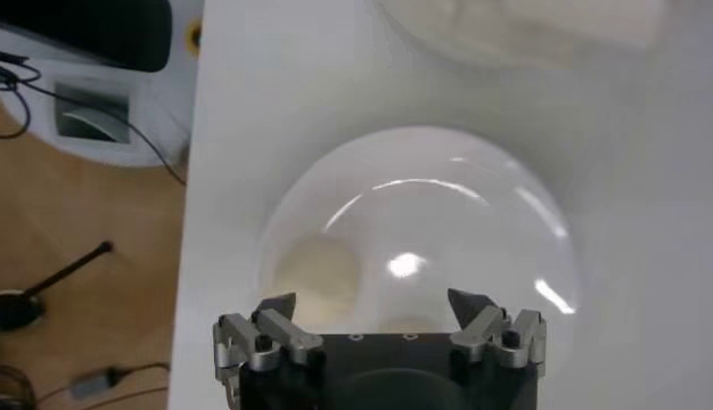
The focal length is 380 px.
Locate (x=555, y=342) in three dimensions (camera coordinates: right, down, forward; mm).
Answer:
(199, 137, 369)

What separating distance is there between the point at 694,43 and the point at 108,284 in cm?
132.5

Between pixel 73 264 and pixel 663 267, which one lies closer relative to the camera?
pixel 663 267

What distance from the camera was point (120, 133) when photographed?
0.849 metres

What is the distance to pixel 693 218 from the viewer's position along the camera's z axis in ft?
1.238

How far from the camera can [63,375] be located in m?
1.084

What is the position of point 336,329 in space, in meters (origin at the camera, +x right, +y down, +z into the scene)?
(-0.020, 0.124, 0.371)

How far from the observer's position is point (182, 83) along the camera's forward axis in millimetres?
836

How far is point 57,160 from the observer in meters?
1.061

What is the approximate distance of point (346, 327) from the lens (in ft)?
1.220

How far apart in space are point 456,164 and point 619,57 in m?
0.197

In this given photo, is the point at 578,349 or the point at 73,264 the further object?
the point at 73,264

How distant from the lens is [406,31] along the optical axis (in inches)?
14.44

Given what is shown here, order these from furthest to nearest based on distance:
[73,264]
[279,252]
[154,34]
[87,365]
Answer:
[87,365] > [73,264] > [154,34] > [279,252]

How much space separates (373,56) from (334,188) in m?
0.134

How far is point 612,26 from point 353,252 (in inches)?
13.31

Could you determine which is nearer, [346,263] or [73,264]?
[346,263]

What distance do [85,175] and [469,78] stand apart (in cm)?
112.4

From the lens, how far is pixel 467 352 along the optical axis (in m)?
0.148

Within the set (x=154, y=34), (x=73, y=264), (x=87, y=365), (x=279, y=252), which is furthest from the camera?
(x=87, y=365)

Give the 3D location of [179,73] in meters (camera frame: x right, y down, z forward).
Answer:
(-0.393, -0.291, 0.834)

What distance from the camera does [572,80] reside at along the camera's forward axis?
0.371 metres

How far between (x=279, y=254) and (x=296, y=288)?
0.128ft
